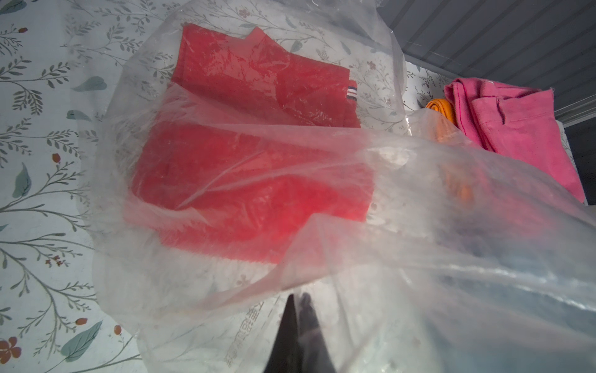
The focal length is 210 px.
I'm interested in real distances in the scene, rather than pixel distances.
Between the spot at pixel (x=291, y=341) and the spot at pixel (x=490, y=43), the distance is 62.8 centimetres.
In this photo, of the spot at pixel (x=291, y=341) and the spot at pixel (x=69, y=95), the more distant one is the spot at pixel (x=69, y=95).
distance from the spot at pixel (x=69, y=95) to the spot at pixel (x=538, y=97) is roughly 70.6 centimetres
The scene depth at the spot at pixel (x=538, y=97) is 37.3 centimetres.
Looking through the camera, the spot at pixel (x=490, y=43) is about 42.8 centimetres away.
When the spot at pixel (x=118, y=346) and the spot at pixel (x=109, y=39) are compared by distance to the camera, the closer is the spot at pixel (x=118, y=346).
